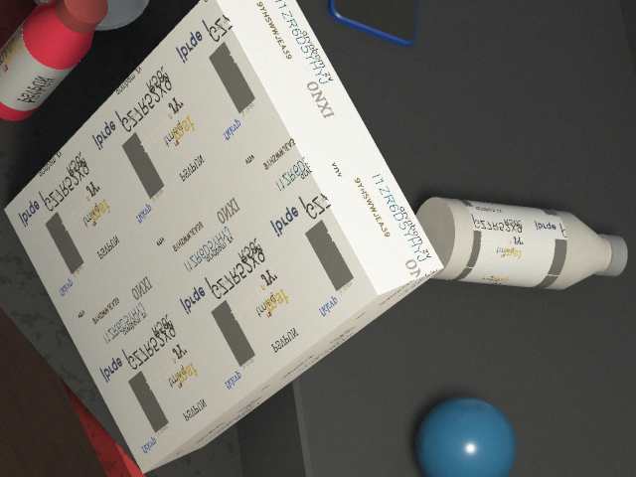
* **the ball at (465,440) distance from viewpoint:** 1.54 metres
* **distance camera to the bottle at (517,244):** 1.65 metres
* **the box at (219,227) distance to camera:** 1.35 metres
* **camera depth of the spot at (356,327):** 1.34 metres
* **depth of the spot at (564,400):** 1.68 metres
